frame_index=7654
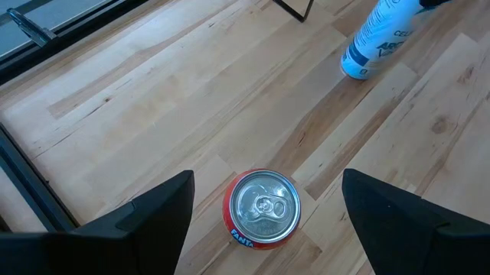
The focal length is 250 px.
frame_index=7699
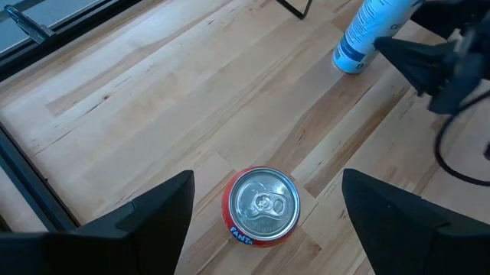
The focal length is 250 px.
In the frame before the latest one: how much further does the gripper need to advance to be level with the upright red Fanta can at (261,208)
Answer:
Roughly 6.2 centimetres.
